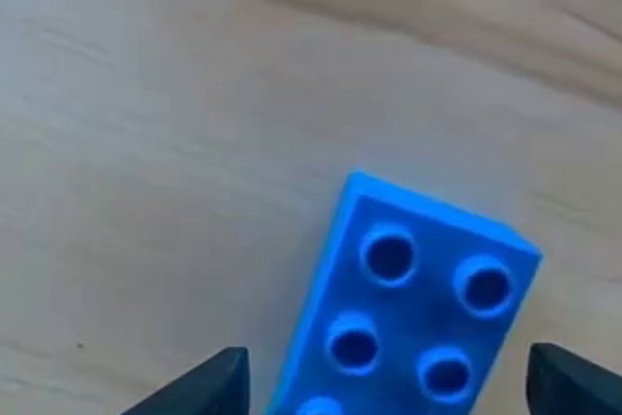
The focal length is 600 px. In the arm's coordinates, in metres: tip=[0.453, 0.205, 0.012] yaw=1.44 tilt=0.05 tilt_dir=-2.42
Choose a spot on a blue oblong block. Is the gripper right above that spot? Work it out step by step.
Blue oblong block: pixel (427, 268)
Where the gripper would land: (396, 370)
Offset right in the image ≈ 0.003 m
Offset up in the image ≈ 0.023 m
Image right, in the arm's axes = (cos(yaw), sin(yaw)) = (cos(1.44), sin(1.44)) = (0.130, 0.991)
Image up, in the arm's axes = (-sin(yaw), cos(yaw)) = (-0.991, 0.130)
Move = offset right × image right + offset up × image up = 0.003 × (0.130, 0.991) + 0.023 × (-0.991, 0.130) = (-0.022, 0.006) m
Goal = tip + move = (0.453, 0.205) + (-0.022, 0.006) = (0.431, 0.211) m
Distance to move = √((-0.022)² + 0.006²) = 0.023 m
Lined up (within 0.02 m)? 0.023 ≥ 0.02, so no
